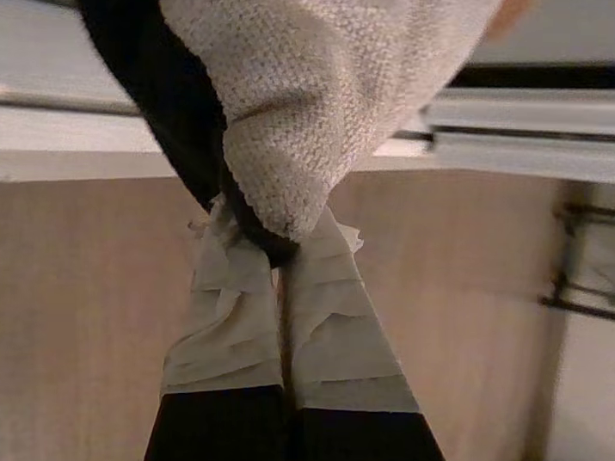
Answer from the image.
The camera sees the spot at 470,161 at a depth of 2.0 feet.
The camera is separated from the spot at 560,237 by 7.6 feet.
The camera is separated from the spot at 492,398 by 5.6 feet.
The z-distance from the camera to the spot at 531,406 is 8.2 feet.
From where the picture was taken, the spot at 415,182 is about 3.0 feet away.
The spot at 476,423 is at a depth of 5.2 feet.
